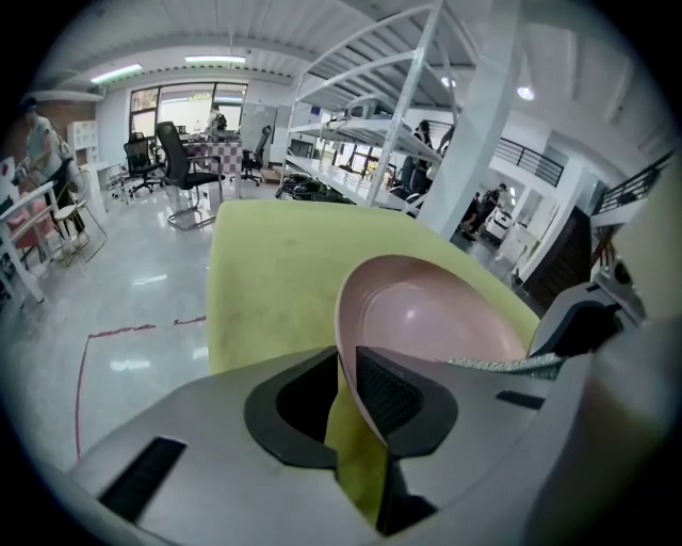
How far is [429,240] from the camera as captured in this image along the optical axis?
0.451m

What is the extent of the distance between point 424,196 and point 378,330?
4.034 feet

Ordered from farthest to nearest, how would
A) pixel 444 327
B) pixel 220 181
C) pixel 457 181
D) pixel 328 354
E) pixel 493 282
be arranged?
pixel 220 181, pixel 457 181, pixel 493 282, pixel 444 327, pixel 328 354

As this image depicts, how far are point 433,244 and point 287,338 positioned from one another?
0.449 metres

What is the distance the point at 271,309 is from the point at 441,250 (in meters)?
0.453

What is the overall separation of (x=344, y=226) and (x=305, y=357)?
0.292m

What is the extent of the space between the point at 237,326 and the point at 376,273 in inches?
5.75

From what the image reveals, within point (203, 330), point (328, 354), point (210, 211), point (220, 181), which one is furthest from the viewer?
point (210, 211)

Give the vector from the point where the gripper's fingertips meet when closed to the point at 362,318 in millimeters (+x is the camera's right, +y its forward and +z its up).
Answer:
(10, 38, 8)

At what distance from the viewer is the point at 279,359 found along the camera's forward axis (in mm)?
84

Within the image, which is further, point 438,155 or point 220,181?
point 220,181

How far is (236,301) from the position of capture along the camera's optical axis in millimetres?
139

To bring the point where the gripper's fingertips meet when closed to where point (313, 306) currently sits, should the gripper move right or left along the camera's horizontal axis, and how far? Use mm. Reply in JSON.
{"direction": "left", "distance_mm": 40}

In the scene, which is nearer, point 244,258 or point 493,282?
point 244,258

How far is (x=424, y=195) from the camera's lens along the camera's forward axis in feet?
3.470

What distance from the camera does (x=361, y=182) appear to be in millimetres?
1327

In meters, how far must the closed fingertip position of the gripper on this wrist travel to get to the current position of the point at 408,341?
0.071

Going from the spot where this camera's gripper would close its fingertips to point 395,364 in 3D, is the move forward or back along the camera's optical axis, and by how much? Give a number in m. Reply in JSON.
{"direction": "back", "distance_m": 0.031}

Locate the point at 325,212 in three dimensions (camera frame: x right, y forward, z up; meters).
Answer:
(-0.044, 0.369, 0.137)

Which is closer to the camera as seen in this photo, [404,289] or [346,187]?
[404,289]

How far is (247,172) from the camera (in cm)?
267.0

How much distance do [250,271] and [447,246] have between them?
20.39 inches

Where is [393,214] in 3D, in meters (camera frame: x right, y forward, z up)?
(0.176, 0.542, 0.197)

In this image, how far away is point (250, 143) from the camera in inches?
133.38

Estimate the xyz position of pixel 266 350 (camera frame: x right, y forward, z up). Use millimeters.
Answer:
(-64, 118, -66)

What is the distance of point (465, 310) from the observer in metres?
0.172

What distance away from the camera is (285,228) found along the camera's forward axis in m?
0.266
